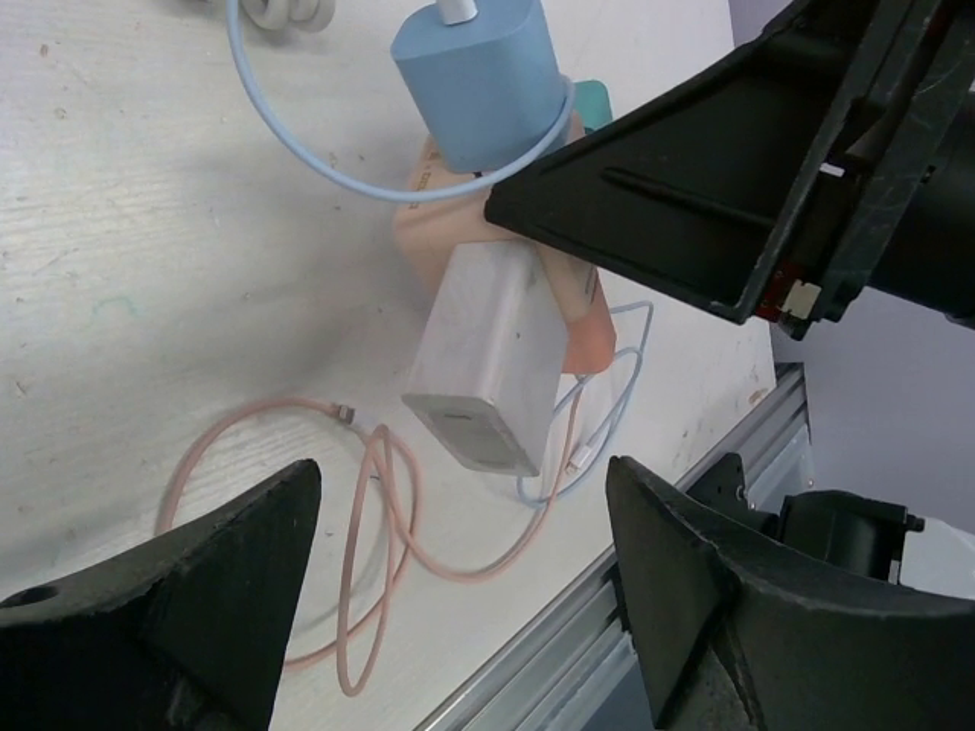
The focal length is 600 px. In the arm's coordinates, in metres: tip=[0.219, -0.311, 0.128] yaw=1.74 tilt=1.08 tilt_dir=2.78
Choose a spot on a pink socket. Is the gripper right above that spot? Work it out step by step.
Pink socket: pixel (444, 200)
Spot straight below the gripper: (261, 435)
Error right in the image ≈ 0.016 m
Error up in the image ≈ 0.077 m
Image right, in the arm's axes = (cos(yaw), sin(yaw)) = (cos(1.74), sin(1.74)) = (-0.168, 0.986)
Image up, in the arm's axes = (-sin(yaw), cos(yaw)) = (-0.986, -0.168)
Move = error right × image right + error up × image up = 0.016 × (-0.168, 0.986) + 0.077 × (-0.986, -0.168) = (-0.079, 0.003) m
Target = tip + move = (0.219, -0.311) + (-0.079, 0.003) = (0.140, -0.308) m
Distance to move = √((-0.079)² + 0.003²) = 0.079 m
Lined up (within 0.02 m)? 0.079 ≥ 0.02, so no
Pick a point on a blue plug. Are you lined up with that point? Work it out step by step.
Blue plug: pixel (476, 84)
Spot straight below the gripper: (261, 435)
Error right in the image ≈ 0.009 m
Error up in the image ≈ 0.103 m
Image right, in the arm's axes = (cos(yaw), sin(yaw)) = (cos(1.74), sin(1.74)) = (-0.168, 0.986)
Image up, in the arm's axes = (-sin(yaw), cos(yaw)) = (-0.986, -0.168)
Move = error right × image right + error up × image up = 0.009 × (-0.168, 0.986) + 0.103 × (-0.986, -0.168) = (-0.103, -0.008) m
Target = tip + move = (0.219, -0.311) + (-0.103, -0.008) = (0.116, -0.319) m
Distance to move = √((-0.103)² + (-0.008)²) = 0.103 m
Lined up (within 0.02 m)? 0.103 ≥ 0.02, so no
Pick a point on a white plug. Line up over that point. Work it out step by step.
White plug: pixel (491, 367)
Spot straight below the gripper: (261, 435)
Error right in the image ≈ 0.011 m
Error up in the image ≈ 0.025 m
Image right, in the arm's axes = (cos(yaw), sin(yaw)) = (cos(1.74), sin(1.74)) = (-0.168, 0.986)
Image up, in the arm's axes = (-sin(yaw), cos(yaw)) = (-0.986, -0.168)
Move = error right × image right + error up × image up = 0.011 × (-0.168, 0.986) + 0.025 × (-0.986, -0.168) = (-0.026, 0.007) m
Target = tip + move = (0.219, -0.311) + (-0.026, 0.007) = (0.193, -0.304) m
Distance to move = √((-0.026)² + 0.007²) = 0.027 m
Lined up before moving (within 0.02 m)? 0.027 ≥ 0.02, so no
